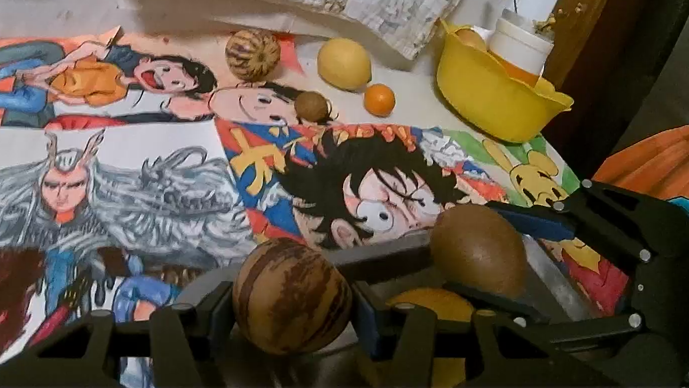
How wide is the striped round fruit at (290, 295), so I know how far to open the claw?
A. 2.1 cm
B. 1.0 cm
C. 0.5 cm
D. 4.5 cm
D
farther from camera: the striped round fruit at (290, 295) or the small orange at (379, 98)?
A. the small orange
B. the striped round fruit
A
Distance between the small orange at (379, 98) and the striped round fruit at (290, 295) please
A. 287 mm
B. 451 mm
A
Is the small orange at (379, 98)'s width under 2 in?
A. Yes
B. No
A
